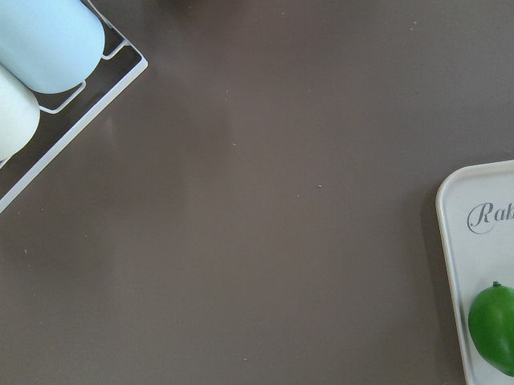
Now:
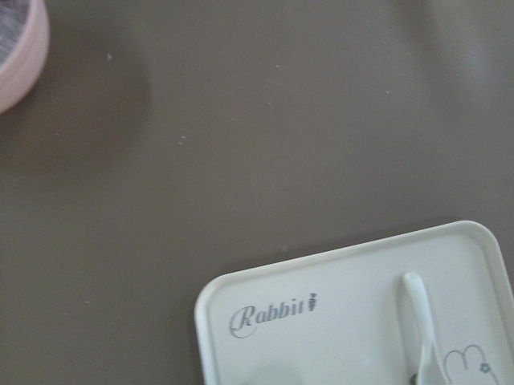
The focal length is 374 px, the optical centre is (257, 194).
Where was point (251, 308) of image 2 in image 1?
[489, 205]
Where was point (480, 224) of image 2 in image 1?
out of view
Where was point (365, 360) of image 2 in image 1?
out of view
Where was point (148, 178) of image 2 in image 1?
[379, 68]
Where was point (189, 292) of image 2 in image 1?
[423, 185]
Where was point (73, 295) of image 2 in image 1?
[305, 181]
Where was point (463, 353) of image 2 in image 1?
out of view
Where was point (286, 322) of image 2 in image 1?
out of view
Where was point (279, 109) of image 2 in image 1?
out of view
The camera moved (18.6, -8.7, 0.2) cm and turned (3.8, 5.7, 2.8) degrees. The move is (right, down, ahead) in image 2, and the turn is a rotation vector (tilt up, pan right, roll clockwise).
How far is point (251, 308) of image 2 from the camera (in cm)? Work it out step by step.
Same point in image 1: (489, 205)
Lens distortion: small
Corrected for the turn = (489, 205) rotated by (-3.8, -5.7, -2.8) degrees = (442, 219)
Shift in x = 442 - 251 = 191 px
Pixels from centre = 442 - 257 = 185 px
Depth = (focal length * move right - pixels from centre * move ahead) / shift = (374 * 18.6 - 185 * 0.2) / 191 = (6956.4 - 37) / 191 = 6919.4 / 191 = 36.2 cm
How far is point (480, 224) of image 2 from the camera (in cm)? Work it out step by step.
Same point in image 1: out of view, so can't triangulate
Estimated depth: about 37.7 cm
